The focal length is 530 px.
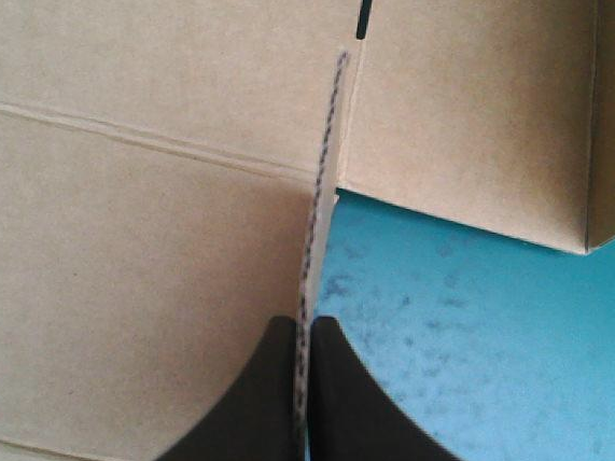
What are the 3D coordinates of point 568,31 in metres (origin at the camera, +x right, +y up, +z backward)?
(0.113, 0.086, -0.232)

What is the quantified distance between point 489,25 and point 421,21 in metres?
0.030

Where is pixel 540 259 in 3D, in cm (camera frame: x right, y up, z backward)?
(9.1, -1.1, -21.2)

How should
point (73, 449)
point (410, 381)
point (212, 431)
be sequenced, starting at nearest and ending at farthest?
point (212, 431) → point (73, 449) → point (410, 381)

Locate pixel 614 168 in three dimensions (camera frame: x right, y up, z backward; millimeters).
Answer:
(115, 23, -204)

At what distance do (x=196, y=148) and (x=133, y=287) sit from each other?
54 millimetres

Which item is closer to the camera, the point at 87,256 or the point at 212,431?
the point at 212,431

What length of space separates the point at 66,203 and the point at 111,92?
0.143ft

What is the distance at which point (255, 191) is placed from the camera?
19.4 cm

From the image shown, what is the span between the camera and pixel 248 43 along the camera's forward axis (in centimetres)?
20.4

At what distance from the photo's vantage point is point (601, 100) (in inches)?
8.72

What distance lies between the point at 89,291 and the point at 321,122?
10.3cm

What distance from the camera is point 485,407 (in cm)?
19.8

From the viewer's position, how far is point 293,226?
7.66 inches

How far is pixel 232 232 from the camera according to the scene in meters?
0.190

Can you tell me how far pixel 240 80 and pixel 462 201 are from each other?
9.7 cm

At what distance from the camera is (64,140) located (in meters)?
0.185

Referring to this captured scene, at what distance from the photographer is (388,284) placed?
0.197m

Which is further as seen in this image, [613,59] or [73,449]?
[613,59]

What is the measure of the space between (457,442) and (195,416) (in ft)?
0.304

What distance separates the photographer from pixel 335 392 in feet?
0.286

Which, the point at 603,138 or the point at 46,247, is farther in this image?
the point at 603,138

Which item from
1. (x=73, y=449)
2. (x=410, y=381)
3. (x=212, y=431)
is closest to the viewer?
(x=212, y=431)
